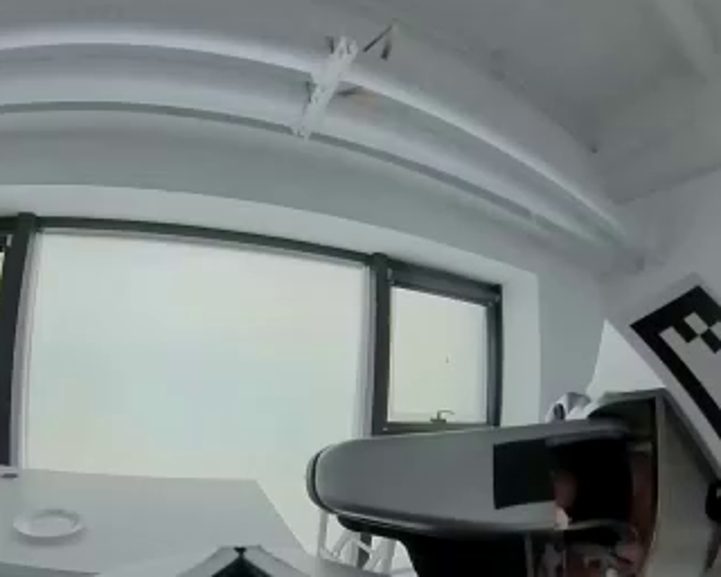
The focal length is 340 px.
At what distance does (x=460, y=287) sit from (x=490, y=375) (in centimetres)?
54.5

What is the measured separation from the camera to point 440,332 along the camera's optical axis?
6.383 feet

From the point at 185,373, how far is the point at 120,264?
55.7cm

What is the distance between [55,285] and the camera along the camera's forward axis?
1056 millimetres

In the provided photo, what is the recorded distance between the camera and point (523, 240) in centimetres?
200.4

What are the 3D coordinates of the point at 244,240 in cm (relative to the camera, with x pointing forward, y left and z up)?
(147.3, 49.6, 22.9)

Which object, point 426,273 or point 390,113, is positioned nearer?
point 390,113

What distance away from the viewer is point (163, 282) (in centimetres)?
129.2

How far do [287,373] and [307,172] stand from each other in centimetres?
85.2

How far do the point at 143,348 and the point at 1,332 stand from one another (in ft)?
1.987

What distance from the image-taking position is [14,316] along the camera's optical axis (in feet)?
2.885

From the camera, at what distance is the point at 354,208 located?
145.2 centimetres

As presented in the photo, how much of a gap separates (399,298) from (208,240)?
3.264ft

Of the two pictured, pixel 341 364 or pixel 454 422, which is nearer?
pixel 341 364

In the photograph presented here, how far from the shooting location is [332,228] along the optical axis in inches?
58.84

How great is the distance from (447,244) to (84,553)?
5.592 ft

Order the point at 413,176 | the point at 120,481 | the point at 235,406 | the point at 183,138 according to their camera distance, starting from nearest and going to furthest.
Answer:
1. the point at 120,481
2. the point at 183,138
3. the point at 235,406
4. the point at 413,176

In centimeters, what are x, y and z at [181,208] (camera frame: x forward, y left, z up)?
(121.7, 66.4, 34.2)

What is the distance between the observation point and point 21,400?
33.26 inches

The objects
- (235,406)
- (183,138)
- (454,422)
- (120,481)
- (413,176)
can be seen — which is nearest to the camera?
(120,481)

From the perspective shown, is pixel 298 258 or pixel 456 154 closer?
pixel 456 154

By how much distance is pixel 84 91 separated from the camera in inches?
31.29

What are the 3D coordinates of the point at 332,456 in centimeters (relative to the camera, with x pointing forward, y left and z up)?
(10.1, 0.7, -5.3)
